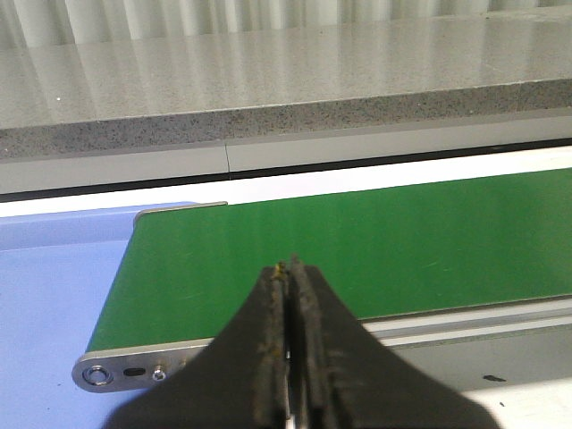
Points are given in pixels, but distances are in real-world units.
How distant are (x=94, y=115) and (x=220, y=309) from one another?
0.37m

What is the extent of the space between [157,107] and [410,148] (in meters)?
0.32

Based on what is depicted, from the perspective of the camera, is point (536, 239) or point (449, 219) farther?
point (449, 219)

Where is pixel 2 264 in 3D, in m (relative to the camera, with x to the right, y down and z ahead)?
(-0.273, 0.066, 0.427)

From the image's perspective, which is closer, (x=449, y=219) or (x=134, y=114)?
(x=449, y=219)

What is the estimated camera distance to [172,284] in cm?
28.5

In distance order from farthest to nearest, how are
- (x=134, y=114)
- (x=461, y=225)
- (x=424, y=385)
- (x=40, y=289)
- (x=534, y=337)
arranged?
(x=134, y=114)
(x=40, y=289)
(x=461, y=225)
(x=534, y=337)
(x=424, y=385)

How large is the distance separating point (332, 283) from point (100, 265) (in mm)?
248

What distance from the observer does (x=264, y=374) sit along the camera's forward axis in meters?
0.06

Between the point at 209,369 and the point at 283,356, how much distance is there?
0.03 metres

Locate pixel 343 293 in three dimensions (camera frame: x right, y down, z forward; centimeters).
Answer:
(3.4, 5.8, 26.6)

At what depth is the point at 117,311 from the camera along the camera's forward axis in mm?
266

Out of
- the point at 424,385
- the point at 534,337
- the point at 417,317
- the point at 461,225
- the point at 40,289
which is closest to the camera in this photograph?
the point at 424,385

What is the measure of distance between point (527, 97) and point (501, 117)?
3.6 cm

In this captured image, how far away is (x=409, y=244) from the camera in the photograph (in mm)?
304

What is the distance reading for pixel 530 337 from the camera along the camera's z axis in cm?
28.0

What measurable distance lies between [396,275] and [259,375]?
0.23m

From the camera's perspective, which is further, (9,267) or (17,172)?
(17,172)

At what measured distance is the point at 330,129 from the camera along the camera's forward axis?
0.54m

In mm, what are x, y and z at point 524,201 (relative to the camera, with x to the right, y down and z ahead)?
(184, 4, 344)

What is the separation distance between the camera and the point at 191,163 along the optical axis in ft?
1.82

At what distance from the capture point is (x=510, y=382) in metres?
0.29

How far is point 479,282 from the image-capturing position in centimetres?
26.7
